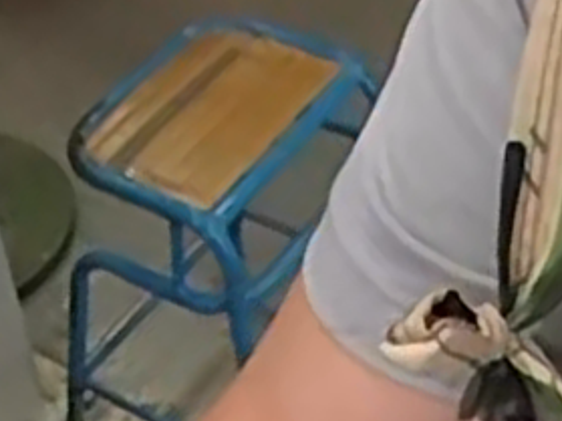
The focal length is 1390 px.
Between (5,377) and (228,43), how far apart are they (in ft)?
1.602

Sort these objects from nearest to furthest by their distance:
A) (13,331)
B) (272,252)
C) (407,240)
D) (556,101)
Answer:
1. (556,101)
2. (407,240)
3. (272,252)
4. (13,331)

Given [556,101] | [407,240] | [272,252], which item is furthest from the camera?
[272,252]

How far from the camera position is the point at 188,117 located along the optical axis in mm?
1442

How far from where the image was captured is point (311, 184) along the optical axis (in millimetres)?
1460

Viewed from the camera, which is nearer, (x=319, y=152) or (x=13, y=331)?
(x=319, y=152)

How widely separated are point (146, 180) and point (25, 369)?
1.466 ft

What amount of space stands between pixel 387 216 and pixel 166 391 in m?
1.453

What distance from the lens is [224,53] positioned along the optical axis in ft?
5.025

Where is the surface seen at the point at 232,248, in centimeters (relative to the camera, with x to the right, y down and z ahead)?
(-4.8, 3.8, 138.2)

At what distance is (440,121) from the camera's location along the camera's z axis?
32.8cm

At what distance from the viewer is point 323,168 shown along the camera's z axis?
1.482 meters

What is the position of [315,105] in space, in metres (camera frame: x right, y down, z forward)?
(0.036, -0.109, 1.456)

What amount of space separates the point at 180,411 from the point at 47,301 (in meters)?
0.247

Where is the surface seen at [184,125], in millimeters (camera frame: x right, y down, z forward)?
(-99, -87, 1434)

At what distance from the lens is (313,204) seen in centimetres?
146.5

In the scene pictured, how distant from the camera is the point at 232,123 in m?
1.439

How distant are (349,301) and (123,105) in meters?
1.118

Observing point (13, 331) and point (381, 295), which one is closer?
point (381, 295)

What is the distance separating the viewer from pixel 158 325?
5.817 feet

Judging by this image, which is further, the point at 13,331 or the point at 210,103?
the point at 13,331

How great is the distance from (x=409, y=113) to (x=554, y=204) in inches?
2.68

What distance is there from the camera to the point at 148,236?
178.4cm
